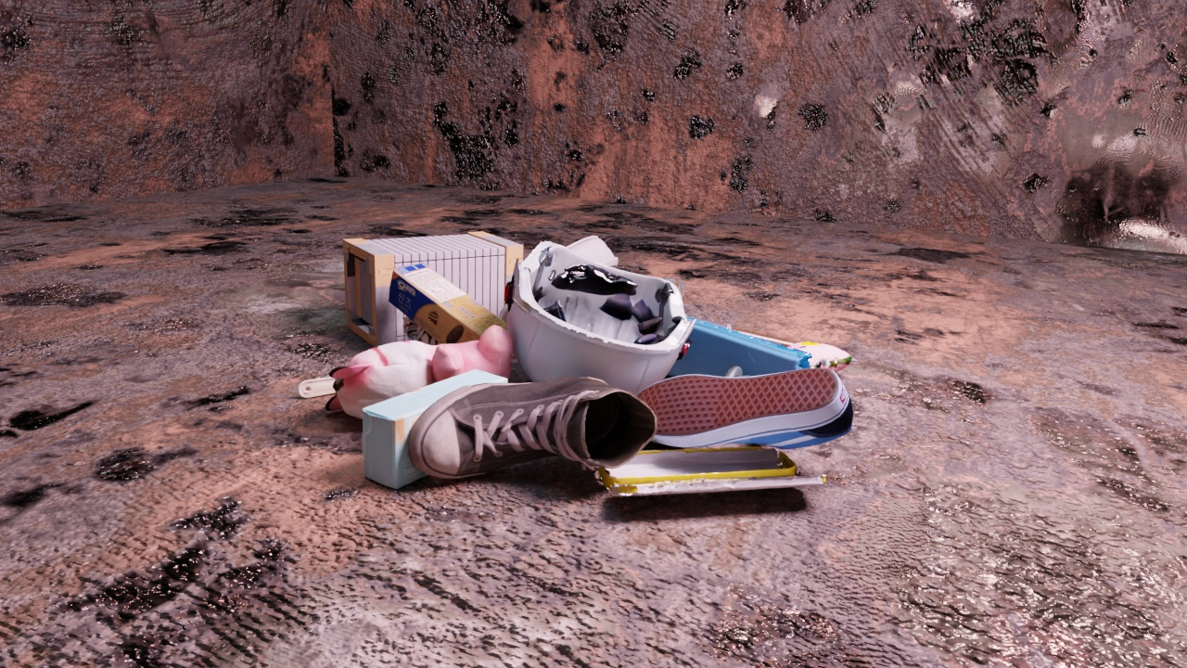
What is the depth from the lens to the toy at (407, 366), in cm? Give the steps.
Edges: (326, 404), (512, 353)
Actual span parallel to the image plane: about 22.6 cm
Apparent span = sqrt((512 - 326)^2 + (404 - 353)^2) = 193 px
Focal length: about 850 px
Distance = focal length * actual span / apparent span = 850 * 22.6 / 193 = 99.5 cm
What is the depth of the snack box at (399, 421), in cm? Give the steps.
Edges: (362, 432), (507, 382)
Actual span parallel to the image plane: about 16.2 cm
Apparent span = sqrt((507 - 362)^2 + (432 - 382)^2) = 153 px
Distance = focal length * actual span / apparent span = 850 * 16.2 / 153 = 90.0 cm
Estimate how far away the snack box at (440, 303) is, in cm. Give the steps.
Edges: (392, 273), (480, 336)
Actual span parallel to the image plane: about 14.7 cm
Apparent span = sqrt((480 - 392)^2 + (336 - 273)^2) = 108 px
Distance = focal length * actual span / apparent span = 850 * 14.7 / 108 = 115.7 cm
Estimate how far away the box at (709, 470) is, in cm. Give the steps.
Edges: (602, 483), (823, 475)
Actual span parallel to the image plane: about 22.2 cm
Apparent span = sqrt((823 - 602)^2 + (483 - 475)^2) = 221 px
Distance = focal length * actual span / apparent span = 850 * 22.2 / 221 = 85.4 cm
